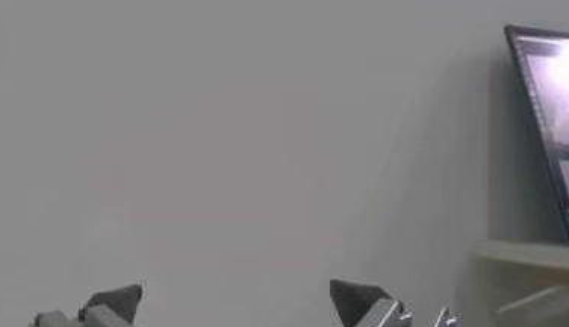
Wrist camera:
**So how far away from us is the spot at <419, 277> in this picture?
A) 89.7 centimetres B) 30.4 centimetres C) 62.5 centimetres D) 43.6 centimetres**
C)

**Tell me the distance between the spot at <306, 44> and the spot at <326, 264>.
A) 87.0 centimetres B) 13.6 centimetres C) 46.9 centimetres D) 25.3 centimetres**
D)

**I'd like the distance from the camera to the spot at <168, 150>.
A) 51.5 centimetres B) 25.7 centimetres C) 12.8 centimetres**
A)

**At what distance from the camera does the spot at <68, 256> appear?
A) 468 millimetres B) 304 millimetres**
A)

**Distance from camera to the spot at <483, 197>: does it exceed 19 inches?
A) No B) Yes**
B)

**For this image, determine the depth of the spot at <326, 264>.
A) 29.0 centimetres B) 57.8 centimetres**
B)

